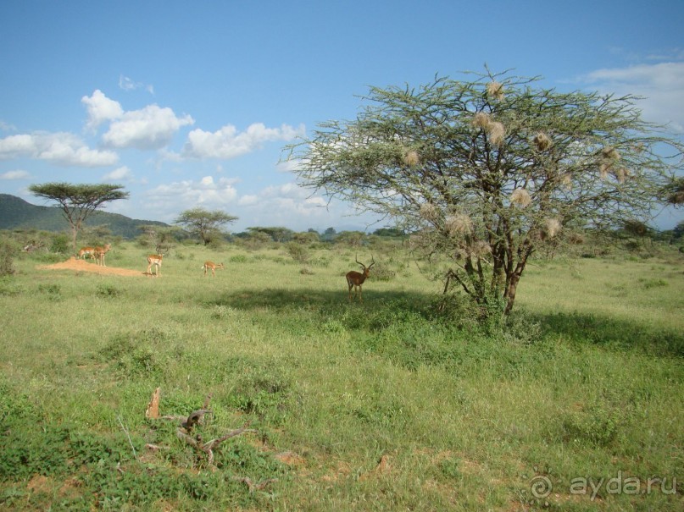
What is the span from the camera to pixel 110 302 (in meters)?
11.5

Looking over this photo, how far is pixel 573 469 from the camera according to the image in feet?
13.1

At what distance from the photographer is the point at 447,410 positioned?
204 inches

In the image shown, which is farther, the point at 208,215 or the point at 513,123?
the point at 208,215

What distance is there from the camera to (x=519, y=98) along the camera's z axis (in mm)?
8500

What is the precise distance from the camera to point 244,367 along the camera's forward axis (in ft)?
20.9

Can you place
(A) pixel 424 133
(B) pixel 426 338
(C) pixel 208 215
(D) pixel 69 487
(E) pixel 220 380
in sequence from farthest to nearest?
(C) pixel 208 215 → (A) pixel 424 133 → (B) pixel 426 338 → (E) pixel 220 380 → (D) pixel 69 487

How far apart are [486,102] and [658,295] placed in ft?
34.9

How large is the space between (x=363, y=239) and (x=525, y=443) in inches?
1460

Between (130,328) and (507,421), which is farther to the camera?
(130,328)

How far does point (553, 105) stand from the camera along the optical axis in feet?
27.9

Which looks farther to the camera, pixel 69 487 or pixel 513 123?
pixel 513 123

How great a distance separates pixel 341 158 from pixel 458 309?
3.73 metres

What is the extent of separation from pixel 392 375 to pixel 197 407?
8.34ft

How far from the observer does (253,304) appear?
475 inches

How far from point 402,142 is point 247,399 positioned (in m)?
5.89

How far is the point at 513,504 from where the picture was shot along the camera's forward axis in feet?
11.9

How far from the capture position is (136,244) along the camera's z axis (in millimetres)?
37875

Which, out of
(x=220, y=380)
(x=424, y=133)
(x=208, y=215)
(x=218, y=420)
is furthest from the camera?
(x=208, y=215)

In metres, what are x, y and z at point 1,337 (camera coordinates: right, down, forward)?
(-5.47, 1.31, 7.49)

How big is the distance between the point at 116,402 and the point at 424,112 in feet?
23.6

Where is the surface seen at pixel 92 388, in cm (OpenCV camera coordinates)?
(-292, 156, 546)

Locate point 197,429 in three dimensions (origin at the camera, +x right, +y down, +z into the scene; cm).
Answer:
(-131, 157, 423)
